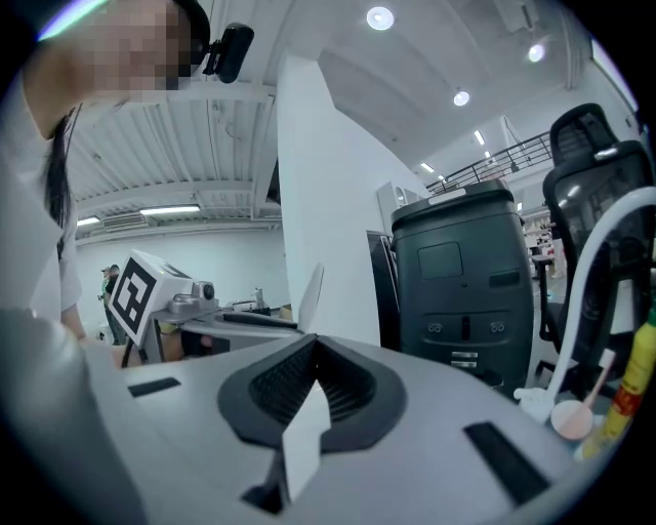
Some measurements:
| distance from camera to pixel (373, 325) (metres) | 0.48 |
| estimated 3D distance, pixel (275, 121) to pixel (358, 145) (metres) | 1.41 |
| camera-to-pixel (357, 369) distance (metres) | 0.07 |
